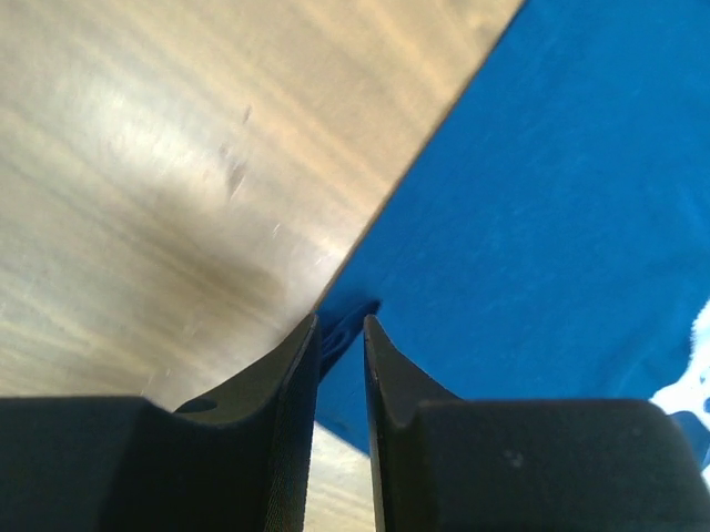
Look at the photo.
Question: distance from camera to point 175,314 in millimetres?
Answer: 170 millimetres

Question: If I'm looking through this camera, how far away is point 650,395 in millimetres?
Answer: 310 millimetres

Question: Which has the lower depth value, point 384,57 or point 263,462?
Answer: Point 263,462

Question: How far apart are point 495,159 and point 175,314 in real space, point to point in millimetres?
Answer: 169 millimetres

